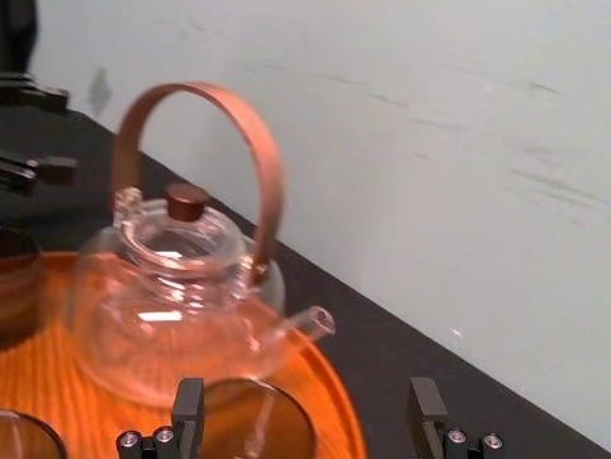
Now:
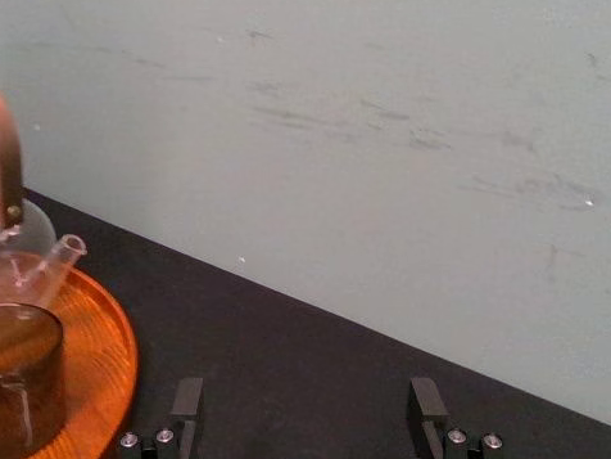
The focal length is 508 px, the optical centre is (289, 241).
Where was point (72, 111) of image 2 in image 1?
[289, 137]
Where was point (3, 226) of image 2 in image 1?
[250, 285]
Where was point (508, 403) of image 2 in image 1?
out of view
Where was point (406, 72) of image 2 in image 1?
out of view
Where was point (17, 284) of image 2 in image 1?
[252, 348]
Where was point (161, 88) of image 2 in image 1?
[398, 129]
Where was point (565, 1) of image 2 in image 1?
out of view
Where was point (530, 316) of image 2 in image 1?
out of view
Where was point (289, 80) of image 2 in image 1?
[572, 145]
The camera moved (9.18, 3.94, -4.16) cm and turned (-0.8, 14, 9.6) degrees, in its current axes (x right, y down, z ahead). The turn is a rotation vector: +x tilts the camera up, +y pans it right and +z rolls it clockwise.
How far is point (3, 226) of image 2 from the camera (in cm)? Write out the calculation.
Same point in image 1: (250, 285)
Lens distortion: small
With the camera's turn undone = (250, 285) rotated by (0.8, -14, -9.6) degrees = (129, 297)
Parallax in x = 129 - 3 = 126 px
Pixels from centre = 129 - 289 = -160 px
Depth = (focal length · move right - pixels from centre · move ahead) / parallax = (508 · 9.18 - (-160) · (-4.16)) / 126 = (4663.44 - 665.6) / 126 = 3997.84 / 126 = 31.7 cm
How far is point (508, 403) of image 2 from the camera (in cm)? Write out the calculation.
Same point in image 1: out of view, so can't triangulate
Depth ≈ 37.7 cm
